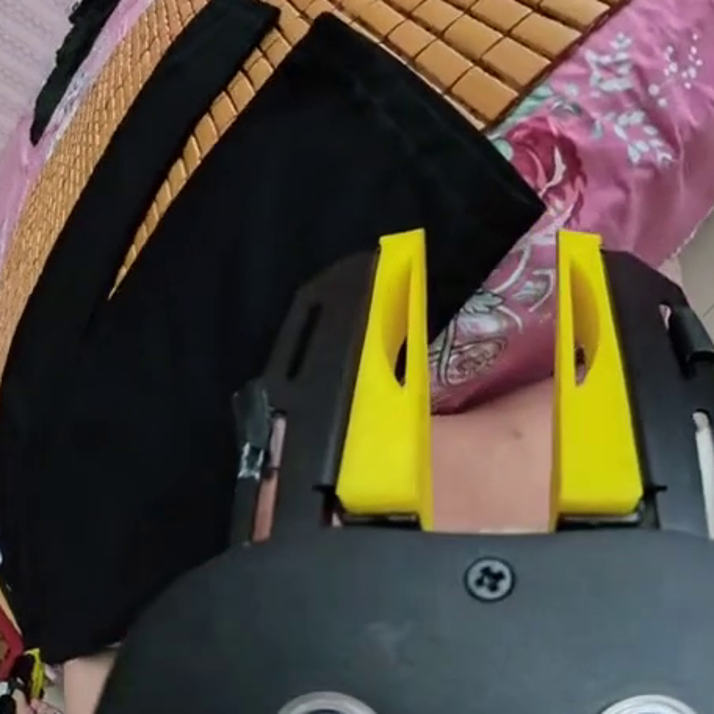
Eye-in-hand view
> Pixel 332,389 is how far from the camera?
roughly 8.3 centimeters
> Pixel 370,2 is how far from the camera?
roughly 25.0 centimeters
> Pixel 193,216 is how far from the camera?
roughly 31.4 centimeters
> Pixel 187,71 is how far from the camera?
roughly 38.7 centimeters
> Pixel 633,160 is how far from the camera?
roughly 16.5 centimeters
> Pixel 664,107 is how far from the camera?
roughly 15.0 centimeters
